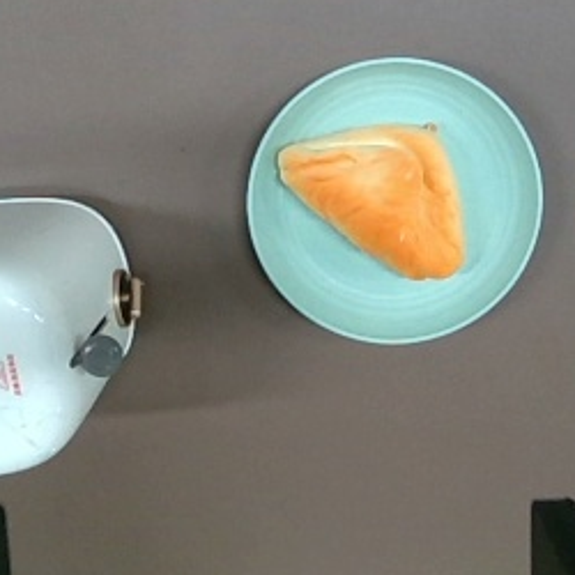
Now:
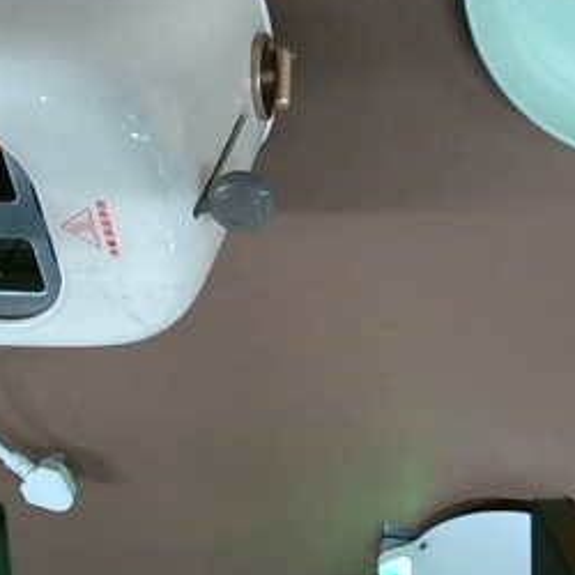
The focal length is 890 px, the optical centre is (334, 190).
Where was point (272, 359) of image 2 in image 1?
[143, 549]
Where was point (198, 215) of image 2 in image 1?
[74, 366]
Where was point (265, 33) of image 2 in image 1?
[123, 269]
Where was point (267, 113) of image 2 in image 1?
[125, 322]
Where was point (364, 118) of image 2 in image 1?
[198, 331]
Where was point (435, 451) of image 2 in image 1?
out of view
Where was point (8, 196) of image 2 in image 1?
out of view
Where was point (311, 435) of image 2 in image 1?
out of view
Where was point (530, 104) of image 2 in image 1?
[304, 306]
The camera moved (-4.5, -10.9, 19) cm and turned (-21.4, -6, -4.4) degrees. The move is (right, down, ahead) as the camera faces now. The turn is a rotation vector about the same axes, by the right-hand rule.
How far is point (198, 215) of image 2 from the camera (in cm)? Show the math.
Same point in image 1: (74, 366)
Lens distortion: small
Corrected for the turn = (74, 366) rotated by (21.4, 6, 4.4) degrees = (174, 13)
Shift in y = 13 − 215 = -202 px
Pixels from centre = 13 − 190 = -177 px
Depth = (focal length × move down − pixels from centre × move ahead) ÷ shift = (890 × (-10.9) − (-177) × 19) ÷ (-202) = (-9701 − (-3363)) ÷ (-202) = -6338 ÷ (-202) = 31.4 cm
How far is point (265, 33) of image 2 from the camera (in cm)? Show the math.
Same point in image 1: (123, 269)
Lens distortion: small
Corrected for the turn = (123, 269) rotated by (21.4, 6, 4.4) degrees = (221, -82)
Shift in y = -82 − 33 = -115 px
Pixels from centre = -82 − 190 = -272 px
Depth = (focal length × move down − pixels from centre × move ahead) ÷ shift = (890 × (-10.9) − (-272) × 19) ÷ (-115) = (-9701 − (-5168)) ÷ (-115) = -4533 ÷ (-115) = 39.4 cm
